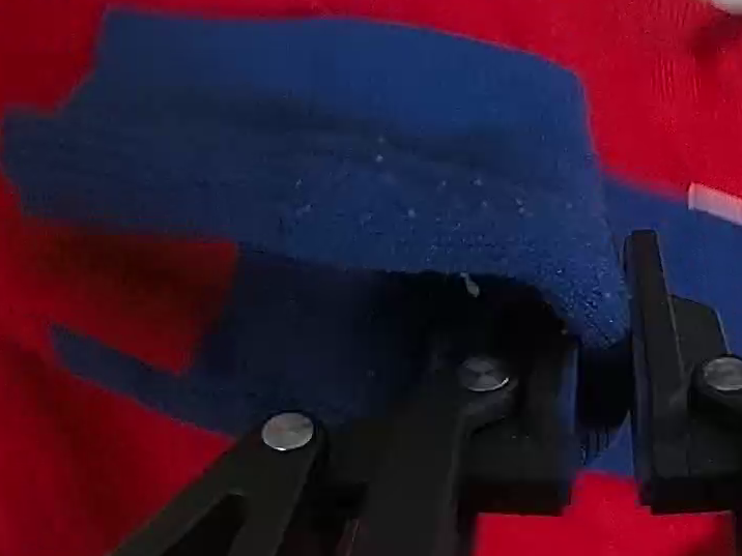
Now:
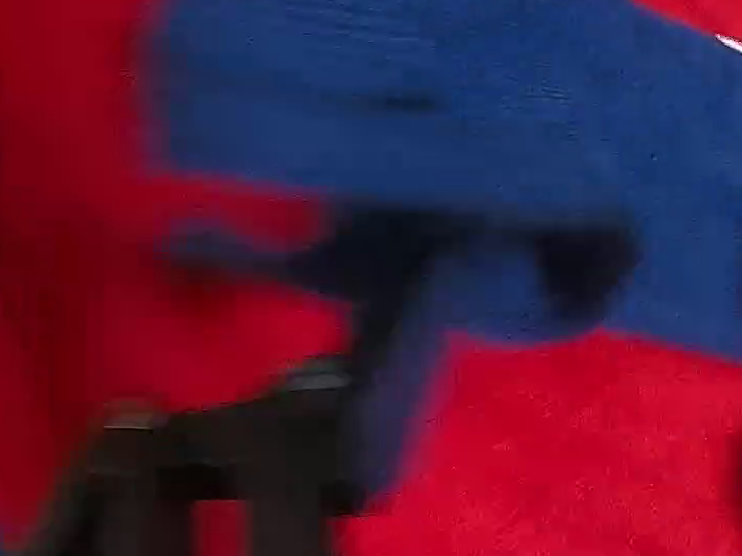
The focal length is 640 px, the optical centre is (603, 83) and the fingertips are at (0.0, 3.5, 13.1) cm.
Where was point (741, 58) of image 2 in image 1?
[708, 219]
